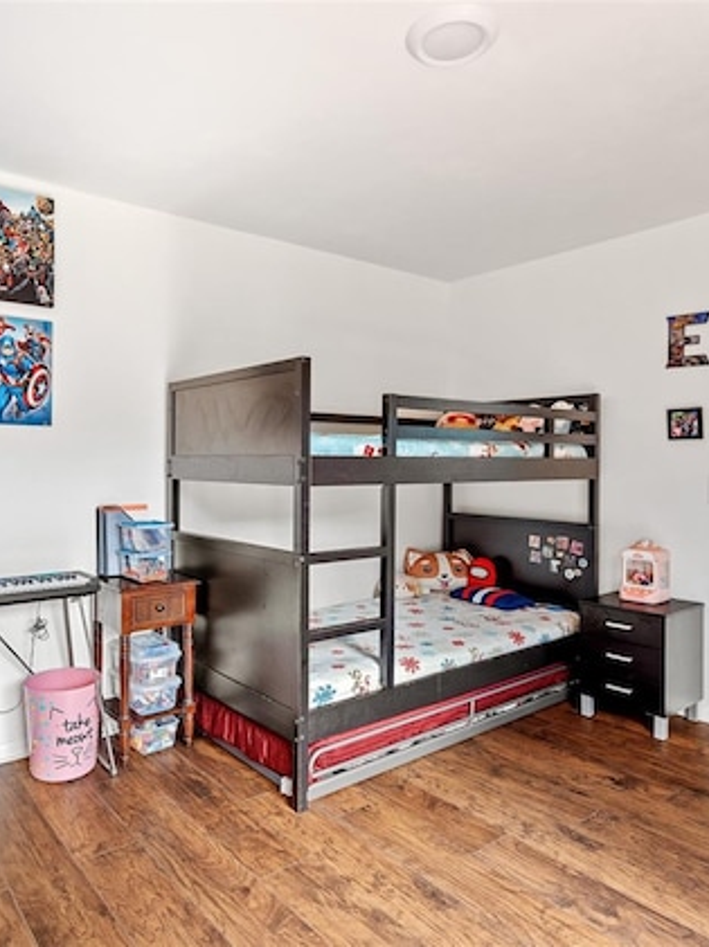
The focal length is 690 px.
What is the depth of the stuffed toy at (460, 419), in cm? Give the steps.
Endpoints: (437, 420), (479, 421)
Real size ≈ 19.1 cm
Apparent size = √((479 - 437)² + (421 - 420)²) = 42 px
Depth = focal length · real size / apparent size = 690 · 19.1 / 42 = 313.8 cm
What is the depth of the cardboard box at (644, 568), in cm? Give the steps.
Endpoints: (644, 539), (644, 604)
Real size ≈ 31.5 cm
Apparent size = 604 - 539 = 65 px
Depth = focal length · real size / apparent size = 690 · 31.5 / 65 = 334.4 cm
